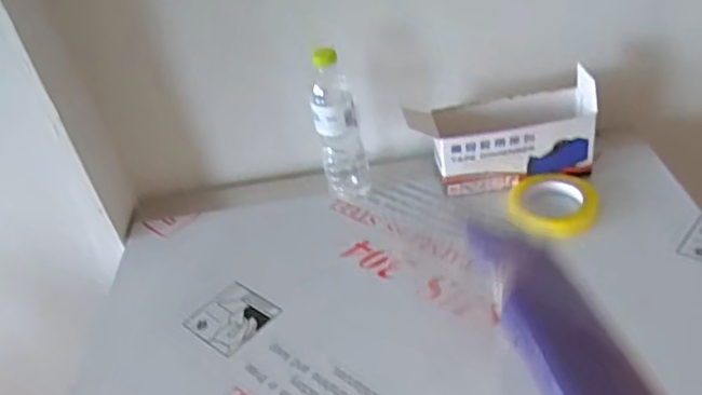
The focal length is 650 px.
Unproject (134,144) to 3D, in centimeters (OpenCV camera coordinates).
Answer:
(-34.5, -8.5, 103.0)

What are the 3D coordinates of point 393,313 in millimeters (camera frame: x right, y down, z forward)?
(51, 139, 772)

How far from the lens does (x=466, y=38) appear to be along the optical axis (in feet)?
4.451

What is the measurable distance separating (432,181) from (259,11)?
0.420m

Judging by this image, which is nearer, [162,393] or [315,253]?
[162,393]

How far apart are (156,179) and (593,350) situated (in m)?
0.882

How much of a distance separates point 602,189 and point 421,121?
0.847ft

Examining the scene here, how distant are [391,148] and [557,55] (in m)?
0.549

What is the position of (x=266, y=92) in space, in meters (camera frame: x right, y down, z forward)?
(-0.147, -0.183, 1.124)

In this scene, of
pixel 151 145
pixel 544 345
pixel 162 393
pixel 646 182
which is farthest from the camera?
pixel 151 145

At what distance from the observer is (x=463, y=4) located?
52.50 inches

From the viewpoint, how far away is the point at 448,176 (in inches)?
35.19

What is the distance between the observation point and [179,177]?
1078 millimetres

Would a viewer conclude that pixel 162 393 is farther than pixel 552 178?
No

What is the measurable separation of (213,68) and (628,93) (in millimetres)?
669

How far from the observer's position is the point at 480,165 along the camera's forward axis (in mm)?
890

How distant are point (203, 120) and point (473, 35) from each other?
611 millimetres

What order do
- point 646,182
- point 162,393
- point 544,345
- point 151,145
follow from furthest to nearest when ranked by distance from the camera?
point 151,145 > point 646,182 > point 162,393 > point 544,345

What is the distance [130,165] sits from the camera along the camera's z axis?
3.371 ft

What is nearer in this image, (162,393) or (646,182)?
(162,393)

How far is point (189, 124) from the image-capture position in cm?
107.9

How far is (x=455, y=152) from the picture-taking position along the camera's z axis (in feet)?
2.872

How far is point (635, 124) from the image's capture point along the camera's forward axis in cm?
104.0
